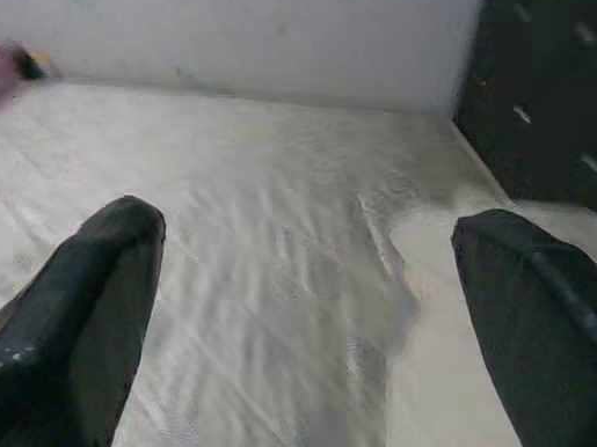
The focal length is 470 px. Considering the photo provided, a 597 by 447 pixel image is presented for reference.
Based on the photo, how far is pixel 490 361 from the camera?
0.307 feet

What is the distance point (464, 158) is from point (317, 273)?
587 mm

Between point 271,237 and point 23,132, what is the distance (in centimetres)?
67.5

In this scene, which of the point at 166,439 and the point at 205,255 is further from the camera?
the point at 205,255

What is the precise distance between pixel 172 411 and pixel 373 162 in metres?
0.725

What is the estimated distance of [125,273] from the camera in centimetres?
7.6

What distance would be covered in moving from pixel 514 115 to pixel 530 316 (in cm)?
102.4

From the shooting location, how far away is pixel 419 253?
2.014ft

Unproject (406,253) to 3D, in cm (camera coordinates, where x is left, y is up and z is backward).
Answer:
(-14.4, -3.9, -64.2)

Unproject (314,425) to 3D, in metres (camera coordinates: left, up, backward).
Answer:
(-0.017, -0.218, -0.521)

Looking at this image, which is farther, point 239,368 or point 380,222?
point 380,222

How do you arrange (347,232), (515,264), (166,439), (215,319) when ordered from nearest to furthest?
(515,264) → (166,439) → (215,319) → (347,232)

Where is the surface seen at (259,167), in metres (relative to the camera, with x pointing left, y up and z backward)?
(0.084, 0.121, -1.006)

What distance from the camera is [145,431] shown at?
49.0cm

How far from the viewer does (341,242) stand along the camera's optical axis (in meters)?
0.808

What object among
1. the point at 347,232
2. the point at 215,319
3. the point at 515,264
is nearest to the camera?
the point at 515,264

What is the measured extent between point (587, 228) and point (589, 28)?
374 mm

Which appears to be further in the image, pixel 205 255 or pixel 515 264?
pixel 205 255

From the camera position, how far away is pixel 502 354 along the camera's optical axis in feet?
0.290

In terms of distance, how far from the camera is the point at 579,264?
0.249ft

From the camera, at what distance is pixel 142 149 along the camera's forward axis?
102.2 cm

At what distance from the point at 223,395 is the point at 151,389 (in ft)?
0.266

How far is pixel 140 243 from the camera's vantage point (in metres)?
0.082
